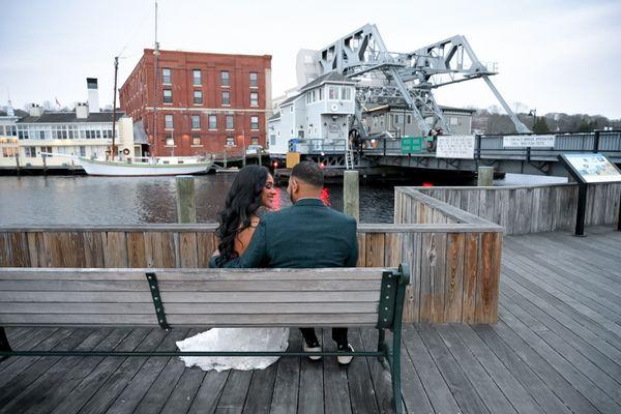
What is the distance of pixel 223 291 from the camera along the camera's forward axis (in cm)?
252

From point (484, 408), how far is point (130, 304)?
2524mm

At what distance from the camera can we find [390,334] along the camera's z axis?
393 cm

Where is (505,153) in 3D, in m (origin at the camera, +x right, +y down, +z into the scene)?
(10.16, -2.77, 20.67)

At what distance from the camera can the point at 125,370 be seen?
326cm

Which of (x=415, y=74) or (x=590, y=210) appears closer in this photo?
(x=590, y=210)

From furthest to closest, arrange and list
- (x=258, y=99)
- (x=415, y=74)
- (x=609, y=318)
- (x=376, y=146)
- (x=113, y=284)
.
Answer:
1. (x=258, y=99)
2. (x=415, y=74)
3. (x=376, y=146)
4. (x=609, y=318)
5. (x=113, y=284)

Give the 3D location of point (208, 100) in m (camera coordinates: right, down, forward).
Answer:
(-14.85, -15.45, 57.84)

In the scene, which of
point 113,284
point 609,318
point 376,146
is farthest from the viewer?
point 376,146

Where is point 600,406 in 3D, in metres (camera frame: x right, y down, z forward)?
(2.06, 1.41, 2.81)

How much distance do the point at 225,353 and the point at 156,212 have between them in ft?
79.3

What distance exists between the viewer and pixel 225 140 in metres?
58.8

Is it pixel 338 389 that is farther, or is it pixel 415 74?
pixel 415 74

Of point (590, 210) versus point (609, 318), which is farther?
point (590, 210)

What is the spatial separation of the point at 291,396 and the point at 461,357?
1578 mm

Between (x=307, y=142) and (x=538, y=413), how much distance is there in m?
38.7

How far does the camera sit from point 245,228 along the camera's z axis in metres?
3.08

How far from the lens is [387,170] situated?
1631 inches

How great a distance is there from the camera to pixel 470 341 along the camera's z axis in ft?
12.4

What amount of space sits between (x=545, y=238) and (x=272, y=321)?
775 cm

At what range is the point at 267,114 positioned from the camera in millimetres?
60938

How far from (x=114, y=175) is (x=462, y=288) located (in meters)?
50.8

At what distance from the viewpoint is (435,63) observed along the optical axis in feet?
145
